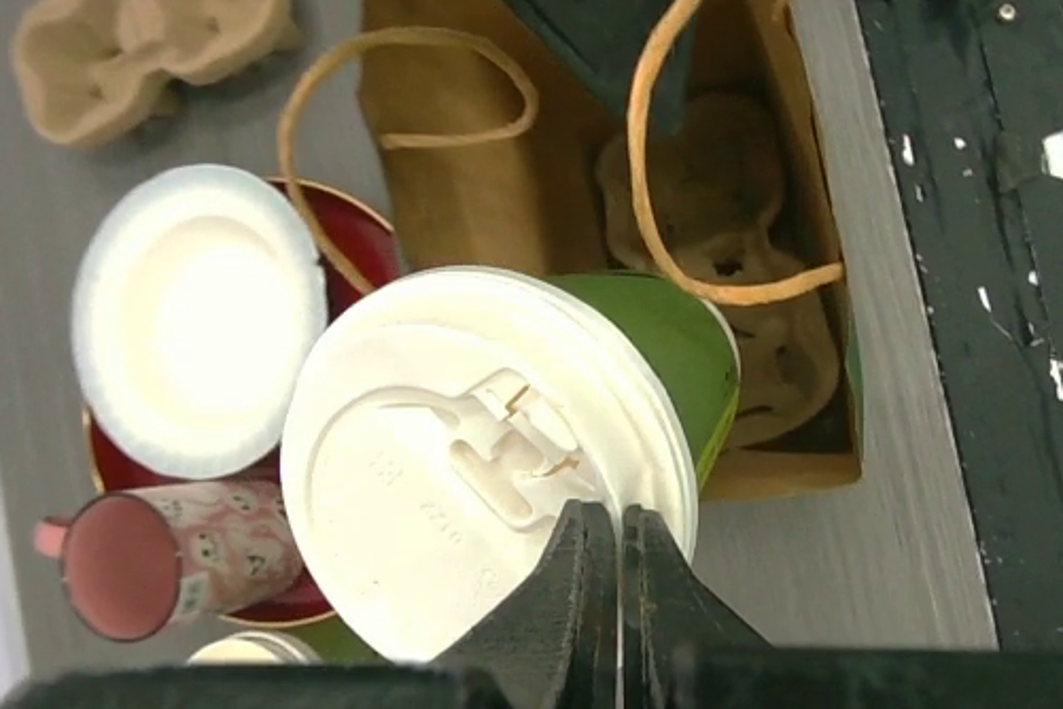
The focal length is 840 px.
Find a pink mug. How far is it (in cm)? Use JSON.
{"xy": [158, 557], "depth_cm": 46.4}
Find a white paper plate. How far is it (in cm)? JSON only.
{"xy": [200, 285], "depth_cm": 57.2}
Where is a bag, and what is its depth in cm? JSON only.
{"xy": [493, 136], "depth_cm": 32.7}
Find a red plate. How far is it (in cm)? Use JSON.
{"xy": [357, 228], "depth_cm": 55.9}
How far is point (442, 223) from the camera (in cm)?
29.6
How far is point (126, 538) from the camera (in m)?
0.470
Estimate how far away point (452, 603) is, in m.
0.168
